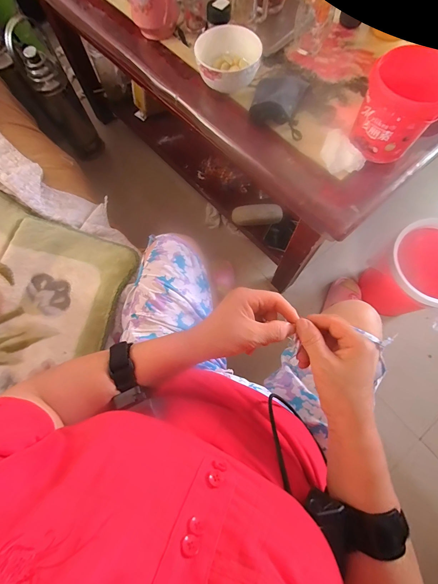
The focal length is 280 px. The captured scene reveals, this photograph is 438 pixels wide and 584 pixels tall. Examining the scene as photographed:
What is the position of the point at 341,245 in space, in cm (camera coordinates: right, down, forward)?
(45.9, -17.5, 104.2)

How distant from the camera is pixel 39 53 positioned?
0.815m

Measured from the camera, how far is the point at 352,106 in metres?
0.573

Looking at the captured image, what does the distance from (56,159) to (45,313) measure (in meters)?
0.373

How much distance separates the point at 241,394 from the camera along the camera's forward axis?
37.9 centimetres

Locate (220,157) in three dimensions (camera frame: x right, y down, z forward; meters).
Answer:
(0.004, -0.449, 0.931)

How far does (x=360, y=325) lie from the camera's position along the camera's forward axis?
0.484m

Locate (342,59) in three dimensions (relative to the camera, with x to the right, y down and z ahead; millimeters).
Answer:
(277, -522, 624)

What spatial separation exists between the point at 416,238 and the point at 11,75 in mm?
1381

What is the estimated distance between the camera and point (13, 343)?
52.5 cm

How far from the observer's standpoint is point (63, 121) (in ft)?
3.251

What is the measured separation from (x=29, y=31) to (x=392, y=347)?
6.253 feet

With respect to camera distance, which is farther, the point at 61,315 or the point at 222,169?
the point at 222,169

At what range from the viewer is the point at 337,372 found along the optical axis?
27.1cm

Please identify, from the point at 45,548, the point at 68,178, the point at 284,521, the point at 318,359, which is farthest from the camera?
the point at 68,178

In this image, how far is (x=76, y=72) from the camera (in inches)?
39.74

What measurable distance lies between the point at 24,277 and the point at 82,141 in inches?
30.20

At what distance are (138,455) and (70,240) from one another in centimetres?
48.1

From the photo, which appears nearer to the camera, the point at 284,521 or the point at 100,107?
the point at 284,521

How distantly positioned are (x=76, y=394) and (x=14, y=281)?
0.374 m

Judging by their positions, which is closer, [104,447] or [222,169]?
[104,447]

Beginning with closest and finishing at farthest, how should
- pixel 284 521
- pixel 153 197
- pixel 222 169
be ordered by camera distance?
pixel 284 521
pixel 222 169
pixel 153 197

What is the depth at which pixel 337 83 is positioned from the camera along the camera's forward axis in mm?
598
